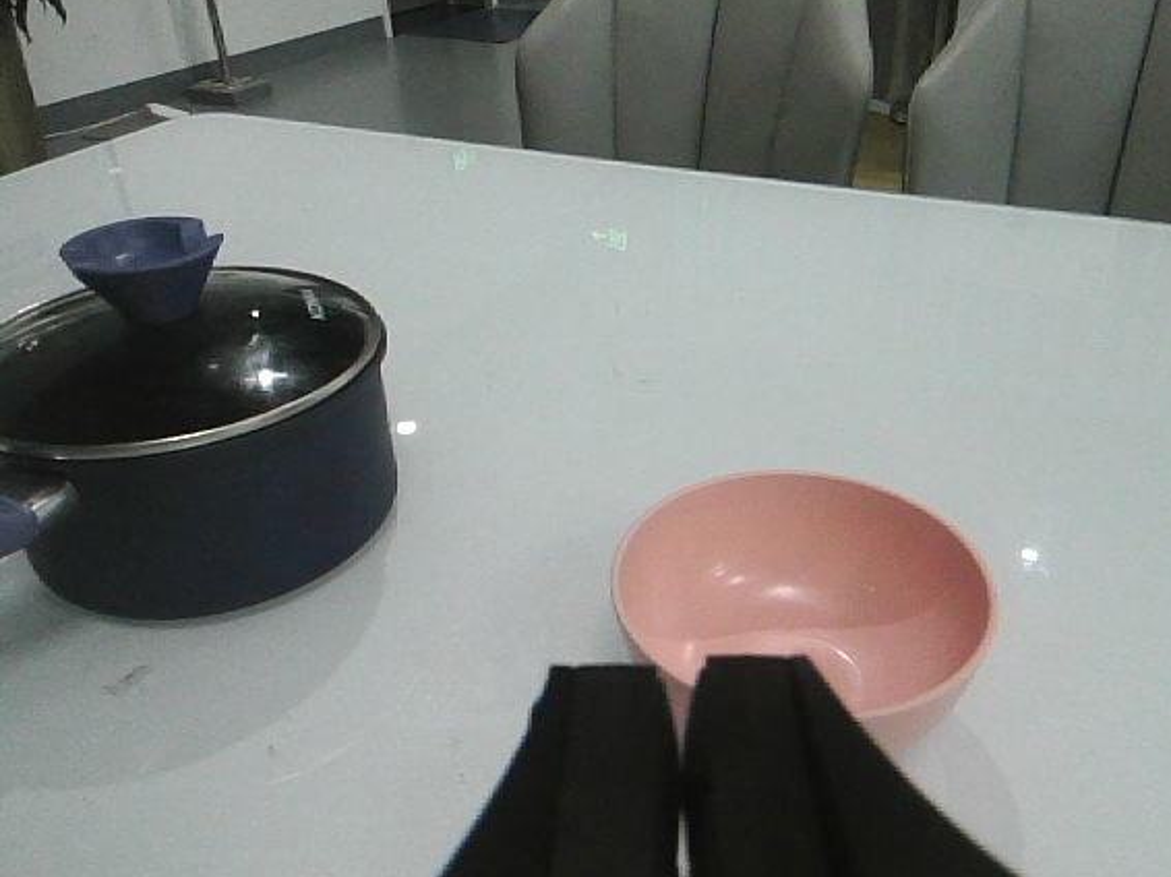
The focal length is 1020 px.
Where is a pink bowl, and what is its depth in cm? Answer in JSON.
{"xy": [805, 586], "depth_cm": 41.4}
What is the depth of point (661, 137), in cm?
137.5
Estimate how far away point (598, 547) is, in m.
0.467
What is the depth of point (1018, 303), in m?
0.681
